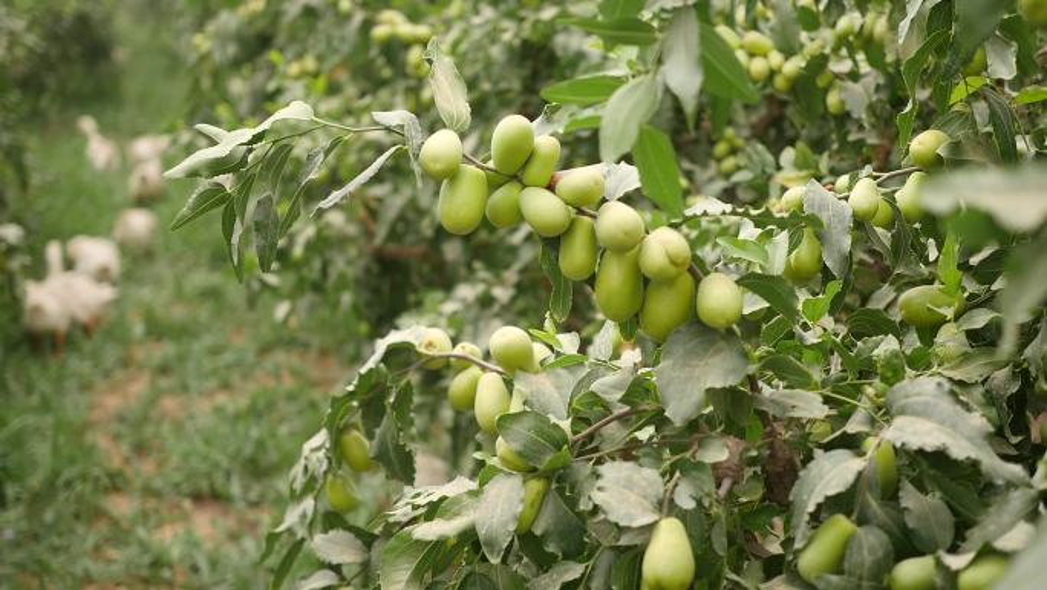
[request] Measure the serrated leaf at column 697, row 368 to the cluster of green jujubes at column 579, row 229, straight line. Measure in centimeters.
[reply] 10 centimeters
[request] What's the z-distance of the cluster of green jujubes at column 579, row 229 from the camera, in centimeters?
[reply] 81 centimeters
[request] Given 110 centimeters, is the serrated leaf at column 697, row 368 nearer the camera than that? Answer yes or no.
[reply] yes
